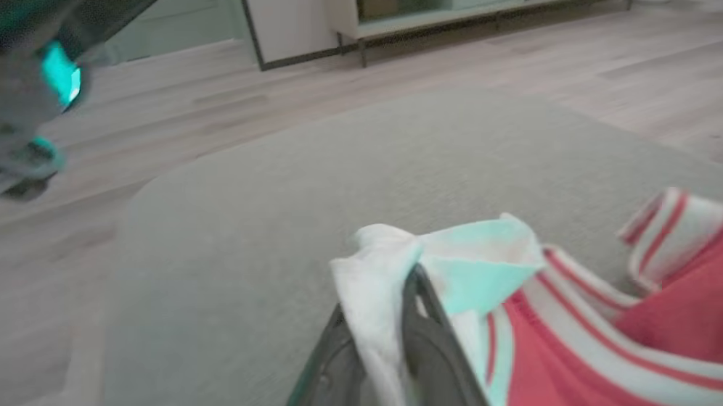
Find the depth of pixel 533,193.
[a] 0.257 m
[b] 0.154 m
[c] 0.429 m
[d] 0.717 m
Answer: [a] 0.257 m
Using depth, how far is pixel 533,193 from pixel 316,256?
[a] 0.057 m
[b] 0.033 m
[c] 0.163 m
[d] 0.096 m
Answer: [c] 0.163 m
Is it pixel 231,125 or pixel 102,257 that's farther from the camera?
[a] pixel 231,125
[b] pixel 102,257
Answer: [a] pixel 231,125
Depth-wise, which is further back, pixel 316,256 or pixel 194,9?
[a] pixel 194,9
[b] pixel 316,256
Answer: [a] pixel 194,9
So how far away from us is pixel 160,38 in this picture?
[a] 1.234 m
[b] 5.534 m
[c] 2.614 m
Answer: [c] 2.614 m
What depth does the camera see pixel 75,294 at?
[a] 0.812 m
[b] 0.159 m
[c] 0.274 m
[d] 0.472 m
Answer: [a] 0.812 m
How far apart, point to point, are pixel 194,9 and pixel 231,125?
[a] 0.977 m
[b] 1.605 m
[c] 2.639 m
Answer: [b] 1.605 m
